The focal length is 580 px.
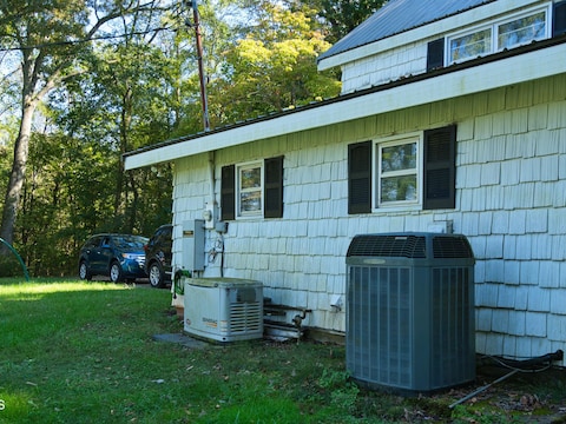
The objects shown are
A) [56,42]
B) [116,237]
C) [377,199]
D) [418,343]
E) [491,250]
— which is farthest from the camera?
[56,42]

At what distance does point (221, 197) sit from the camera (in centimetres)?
853

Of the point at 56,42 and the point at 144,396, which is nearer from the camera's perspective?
the point at 144,396

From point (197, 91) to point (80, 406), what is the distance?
2114cm

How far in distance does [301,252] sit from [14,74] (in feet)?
95.2

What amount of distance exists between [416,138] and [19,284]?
1263cm

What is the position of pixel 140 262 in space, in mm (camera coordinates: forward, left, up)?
(16129, 3925, -1385)

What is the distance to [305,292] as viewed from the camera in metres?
7.05

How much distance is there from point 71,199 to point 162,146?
65.0 feet

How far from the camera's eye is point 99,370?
226 inches

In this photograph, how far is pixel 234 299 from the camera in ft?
22.7

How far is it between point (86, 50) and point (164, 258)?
12.0 m

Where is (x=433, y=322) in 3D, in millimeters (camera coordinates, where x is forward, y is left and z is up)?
(4369, -1135, -832)

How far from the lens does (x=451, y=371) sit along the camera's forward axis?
4.46 meters

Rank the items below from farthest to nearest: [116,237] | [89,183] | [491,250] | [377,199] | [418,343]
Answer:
[89,183] > [116,237] > [377,199] > [491,250] > [418,343]

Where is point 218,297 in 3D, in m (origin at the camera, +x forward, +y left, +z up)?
(6.90, 0.76, -1.01)

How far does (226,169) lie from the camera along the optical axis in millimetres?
8436

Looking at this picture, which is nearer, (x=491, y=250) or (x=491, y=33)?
(x=491, y=250)

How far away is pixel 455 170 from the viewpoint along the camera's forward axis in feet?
17.8

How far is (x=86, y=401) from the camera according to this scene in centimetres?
468

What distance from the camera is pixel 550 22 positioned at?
730cm

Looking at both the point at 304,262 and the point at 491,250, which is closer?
the point at 491,250

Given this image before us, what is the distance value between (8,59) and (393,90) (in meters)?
30.1
